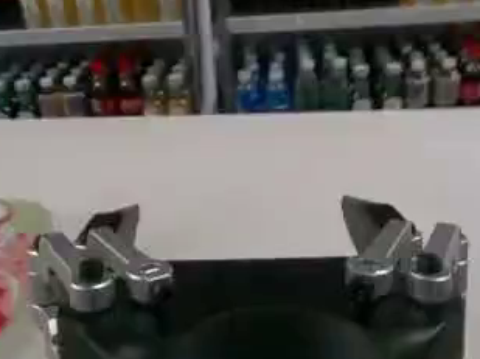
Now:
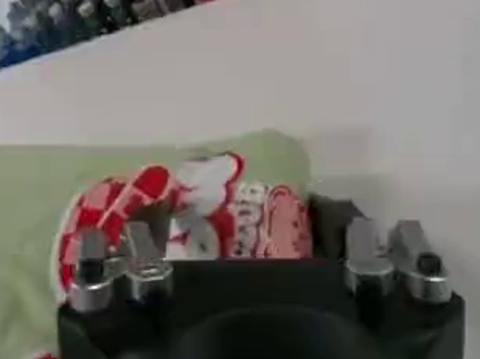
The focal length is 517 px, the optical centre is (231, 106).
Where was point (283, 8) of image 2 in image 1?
[103, 138]
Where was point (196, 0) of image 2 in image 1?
[95, 109]
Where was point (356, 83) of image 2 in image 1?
[112, 197]
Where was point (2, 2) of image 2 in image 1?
out of view
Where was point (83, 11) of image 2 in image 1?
out of view
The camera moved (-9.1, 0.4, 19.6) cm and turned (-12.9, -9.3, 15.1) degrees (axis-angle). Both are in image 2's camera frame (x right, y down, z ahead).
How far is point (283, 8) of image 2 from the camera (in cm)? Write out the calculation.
Match in image 1: (103, 138)
Lens distortion: small
With the camera's turn undone = (103, 138) rotated by (12.9, 9.3, -15.1) degrees = (186, 43)
Disparity in x = 186 - 283 = -97 px
Pixels from centre = 186 - 231 = -45 px
Depth = (focal length * move right - pixels from centre * move ahead) / disparity = (517 * (-9.1) - (-45) * 19.6) / (-97) = (-4704.7 - (-882)) / (-97) = -3822.7 / (-97) = 39.4 cm
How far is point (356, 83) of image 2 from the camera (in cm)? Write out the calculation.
Match in image 1: (112, 197)
Lens distortion: small
With the camera's turn undone = (112, 197) rotated by (12.9, 9.3, -15.1) degrees = (210, 96)
Disparity in x = 210 - 356 = -146 px
Pixels from centre = 210 - 231 = -21 px
Depth = (focal length * move right - pixels from centre * move ahead) / disparity = (517 * (-9.1) - (-21) * 19.6) / (-146) = (-4704.7 - (-411.6)) / (-146) = -4293.1 / (-146) = 29.4 cm
